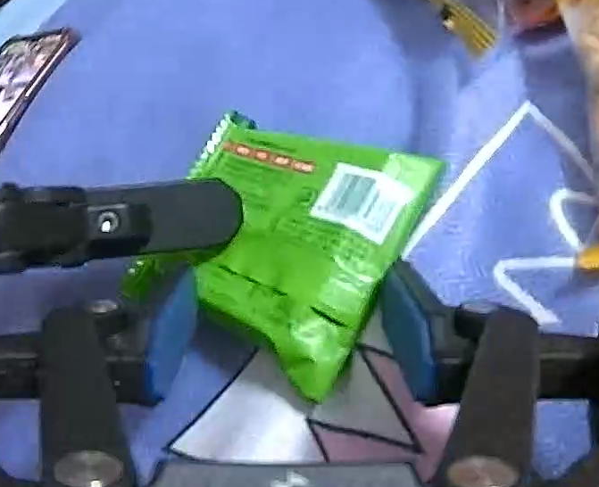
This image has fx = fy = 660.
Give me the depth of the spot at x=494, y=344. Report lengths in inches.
Approx. 3.5 in.
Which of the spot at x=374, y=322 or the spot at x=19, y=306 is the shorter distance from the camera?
The spot at x=374, y=322.
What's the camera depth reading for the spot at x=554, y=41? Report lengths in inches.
Approx. 8.0 in.
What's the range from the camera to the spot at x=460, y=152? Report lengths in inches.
Approx. 7.7 in.
